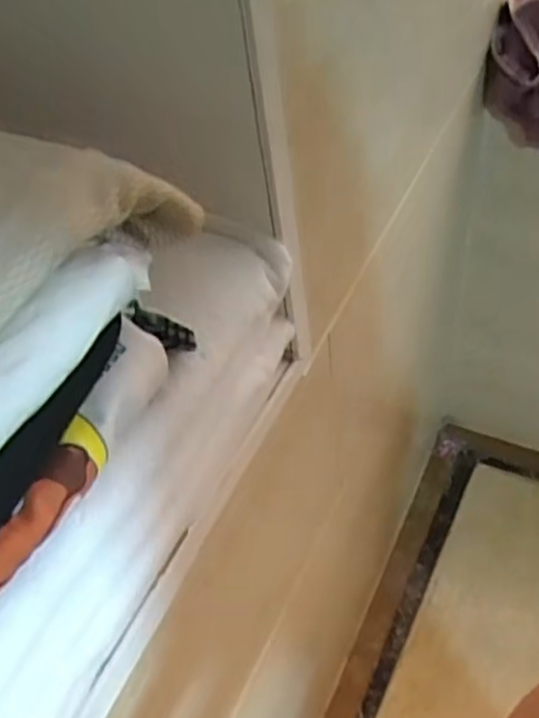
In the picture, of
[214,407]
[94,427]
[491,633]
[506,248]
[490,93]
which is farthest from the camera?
[491,633]

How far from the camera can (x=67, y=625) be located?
377mm

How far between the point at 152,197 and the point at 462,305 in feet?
3.039

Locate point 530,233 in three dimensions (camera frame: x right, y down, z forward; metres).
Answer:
(0.419, -0.198, 1.108)

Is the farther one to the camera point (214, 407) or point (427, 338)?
point (427, 338)

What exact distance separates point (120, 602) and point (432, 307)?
88.0 cm

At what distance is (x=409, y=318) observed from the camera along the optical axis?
3.848 feet

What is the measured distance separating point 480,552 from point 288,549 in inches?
15.98

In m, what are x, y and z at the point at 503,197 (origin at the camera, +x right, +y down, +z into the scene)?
(0.350, -0.238, 1.044)

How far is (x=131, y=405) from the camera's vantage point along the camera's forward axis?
38.8 centimetres

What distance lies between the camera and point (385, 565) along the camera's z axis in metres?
1.431

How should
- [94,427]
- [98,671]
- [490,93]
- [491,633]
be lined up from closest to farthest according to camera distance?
[94,427] → [98,671] → [490,93] → [491,633]

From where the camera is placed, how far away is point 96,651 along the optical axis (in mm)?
405

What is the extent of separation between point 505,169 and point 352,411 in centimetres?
48.4

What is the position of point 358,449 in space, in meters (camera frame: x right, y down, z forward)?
(0.173, 0.177, 1.316)

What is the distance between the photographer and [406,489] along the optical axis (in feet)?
4.752

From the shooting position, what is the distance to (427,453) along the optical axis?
1546 mm

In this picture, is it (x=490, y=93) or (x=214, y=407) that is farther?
(x=490, y=93)

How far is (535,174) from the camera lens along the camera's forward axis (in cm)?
102.0

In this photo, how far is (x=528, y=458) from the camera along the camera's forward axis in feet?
4.953

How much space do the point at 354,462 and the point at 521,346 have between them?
38.2cm

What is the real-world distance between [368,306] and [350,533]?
0.504m

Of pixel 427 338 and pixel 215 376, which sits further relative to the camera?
pixel 427 338
